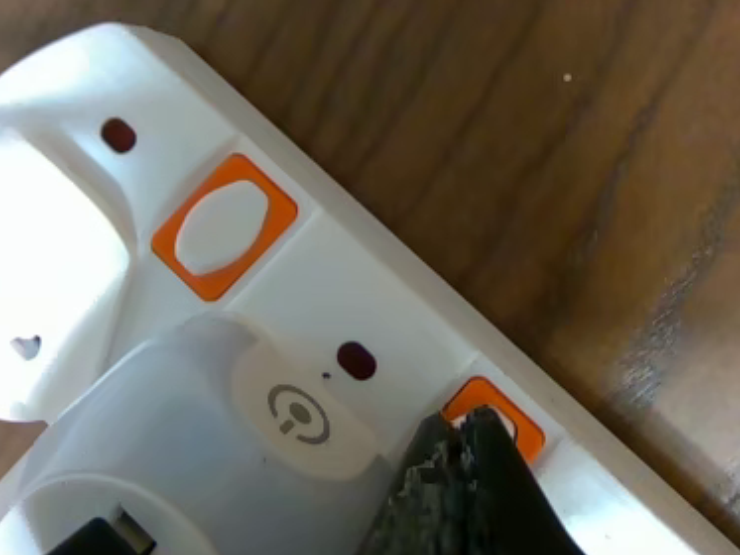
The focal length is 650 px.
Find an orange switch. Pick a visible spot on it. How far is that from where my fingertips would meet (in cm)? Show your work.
Where the fingertips would meet: at (431, 471), depth ~ 9.5 cm
Orange switch: at (237, 211), depth ~ 10.7 cm
Forward = object depth - fingertip depth = 10.7 - 9.5 = 1.2 cm
Right of the fingertips ~ -3.2 cm
Down from the fingertips ~ -3.9 cm
Distance = sqrt(forward**2 + right**2 + down**2) = sqrt(1.2**2 + (-3.2)**2 + (-3.9)**2) = 5.2 cm
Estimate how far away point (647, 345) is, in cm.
11.5
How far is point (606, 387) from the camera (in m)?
0.118
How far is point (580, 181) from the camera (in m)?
0.114
